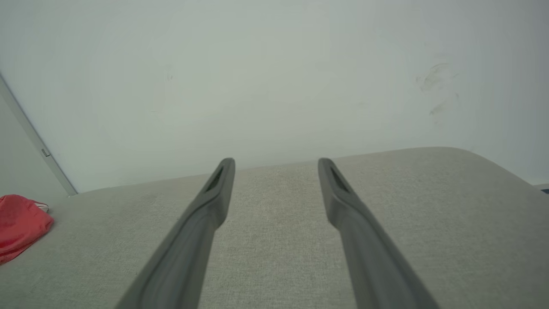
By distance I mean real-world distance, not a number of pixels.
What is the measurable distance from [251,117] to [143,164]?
472 mm

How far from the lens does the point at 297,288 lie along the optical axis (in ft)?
0.736

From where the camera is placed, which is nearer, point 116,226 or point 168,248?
point 168,248

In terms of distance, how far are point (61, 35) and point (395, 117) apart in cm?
106.3

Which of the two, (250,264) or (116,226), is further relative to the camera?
(116,226)

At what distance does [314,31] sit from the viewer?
1.791 ft

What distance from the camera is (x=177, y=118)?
27.19 inches

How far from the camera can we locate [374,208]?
1.000ft

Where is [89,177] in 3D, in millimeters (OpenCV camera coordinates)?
(-768, 104, 844)

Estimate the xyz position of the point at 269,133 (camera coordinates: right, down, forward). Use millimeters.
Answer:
(-14, -61, 675)

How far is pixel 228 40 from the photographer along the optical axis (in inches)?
22.77

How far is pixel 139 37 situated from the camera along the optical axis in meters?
0.599

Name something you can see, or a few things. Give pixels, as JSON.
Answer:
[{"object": "garment", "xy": [21, 225]}]

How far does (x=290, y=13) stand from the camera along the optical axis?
536 millimetres

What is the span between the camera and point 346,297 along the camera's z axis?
0.678 feet

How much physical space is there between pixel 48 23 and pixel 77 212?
614 millimetres

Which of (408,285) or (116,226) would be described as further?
(116,226)

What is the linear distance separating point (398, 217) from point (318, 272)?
0.138 m
